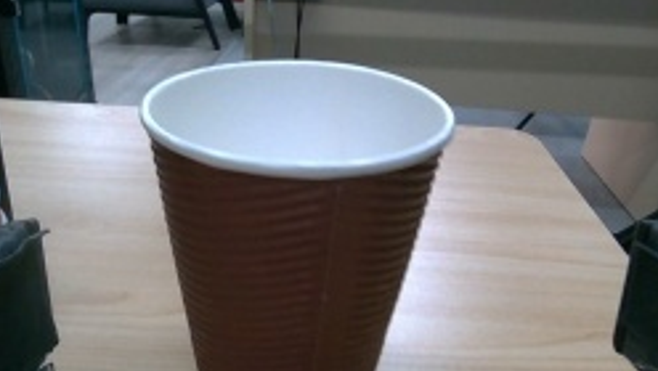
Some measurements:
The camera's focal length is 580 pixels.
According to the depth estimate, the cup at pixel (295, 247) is 0.141 m from the camera.
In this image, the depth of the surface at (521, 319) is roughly 0.261 m.
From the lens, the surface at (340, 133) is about 0.206 m away.
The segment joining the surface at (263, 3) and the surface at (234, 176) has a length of 1.413 m.
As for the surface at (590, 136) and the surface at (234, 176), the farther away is the surface at (590, 136).
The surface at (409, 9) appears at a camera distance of 1.472 m.
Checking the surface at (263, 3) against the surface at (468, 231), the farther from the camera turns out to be the surface at (263, 3).
